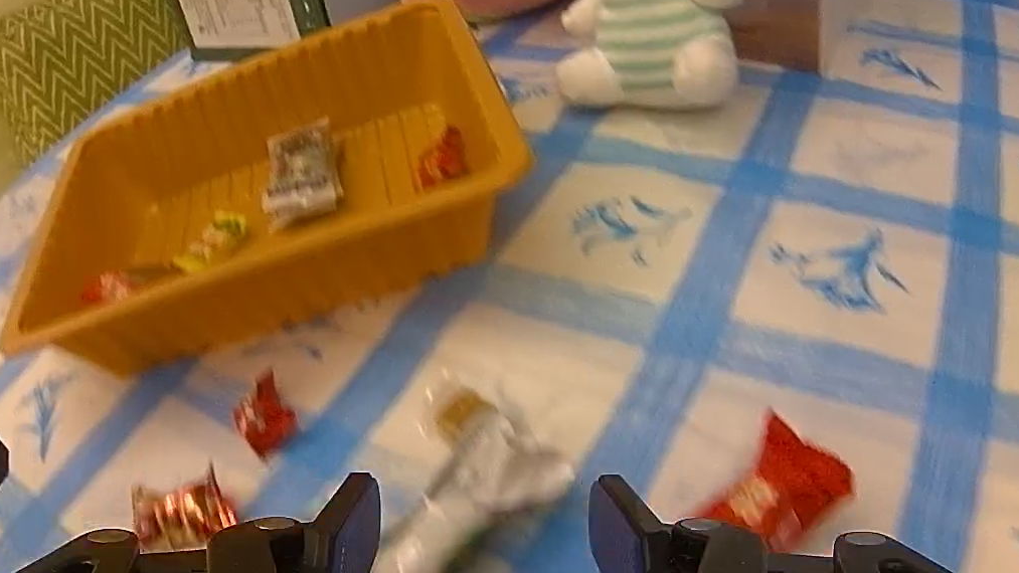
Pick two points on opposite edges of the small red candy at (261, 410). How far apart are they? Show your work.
Actual span ≈ 2.9 cm
Edge pixels: (246, 392), (287, 442)
Span in pixels = sqrt((287 - 246)^2 + (442 - 392)^2) = 65 px
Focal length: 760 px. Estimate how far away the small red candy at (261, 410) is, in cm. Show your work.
Distance = focal length * actual span / span in pixels = 760 * 2.9 / 65 = 33.9 cm
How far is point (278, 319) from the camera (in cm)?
36.7
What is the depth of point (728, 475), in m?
0.262
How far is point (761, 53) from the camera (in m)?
0.454
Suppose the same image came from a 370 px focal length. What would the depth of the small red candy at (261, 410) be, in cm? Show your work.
Distance = focal length * actual span / span in pixels = 370 * 2.9 / 65 = 16.5 cm
